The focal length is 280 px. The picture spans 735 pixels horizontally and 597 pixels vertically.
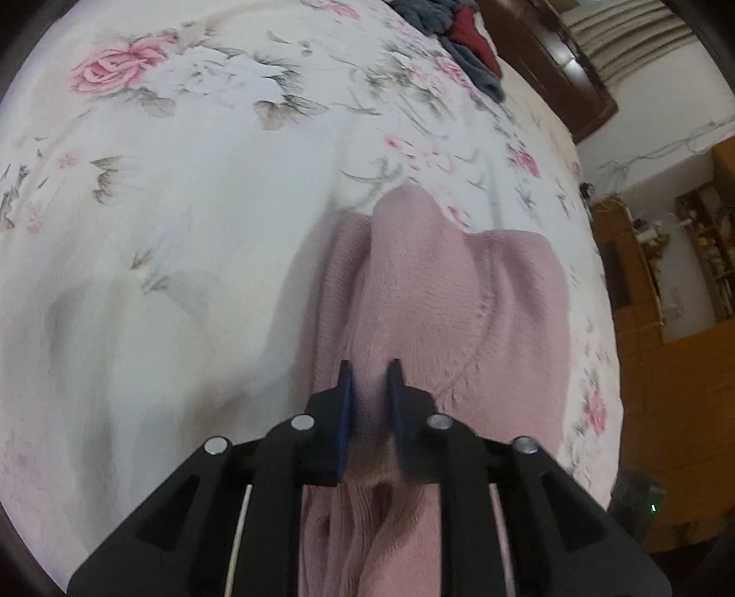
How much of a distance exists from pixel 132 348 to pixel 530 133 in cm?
98.2

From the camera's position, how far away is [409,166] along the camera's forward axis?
252 mm

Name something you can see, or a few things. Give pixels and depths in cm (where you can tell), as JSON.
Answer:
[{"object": "white floral bedsheet", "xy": [193, 152], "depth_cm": 12.2}, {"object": "dusty-pink knit garment", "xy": [440, 294]}]

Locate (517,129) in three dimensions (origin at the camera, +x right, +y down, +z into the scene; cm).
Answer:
(39.1, -45.8, 56.8)

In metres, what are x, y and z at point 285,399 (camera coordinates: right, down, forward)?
(-0.040, 0.047, 0.126)

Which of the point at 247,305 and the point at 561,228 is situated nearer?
the point at 247,305

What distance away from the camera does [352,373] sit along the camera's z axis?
107 millimetres

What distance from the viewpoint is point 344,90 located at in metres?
0.224

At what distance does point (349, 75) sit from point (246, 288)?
271 millimetres

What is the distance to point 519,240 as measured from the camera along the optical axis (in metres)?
0.198

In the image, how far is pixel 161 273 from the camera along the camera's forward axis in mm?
100

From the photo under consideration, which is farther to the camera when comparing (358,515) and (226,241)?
(226,241)

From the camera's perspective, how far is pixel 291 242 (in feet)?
0.492

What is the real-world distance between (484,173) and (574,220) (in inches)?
19.58

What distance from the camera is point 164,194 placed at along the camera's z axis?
10.7cm

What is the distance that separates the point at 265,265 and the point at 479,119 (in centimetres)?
51.5

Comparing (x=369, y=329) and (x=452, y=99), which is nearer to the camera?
(x=369, y=329)

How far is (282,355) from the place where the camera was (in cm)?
13.1
